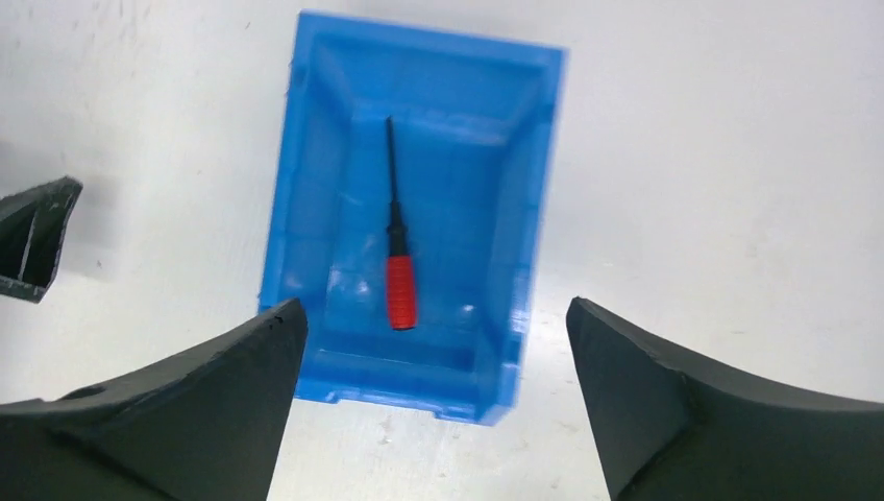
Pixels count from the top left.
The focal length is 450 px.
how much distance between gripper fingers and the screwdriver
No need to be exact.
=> 19 cm
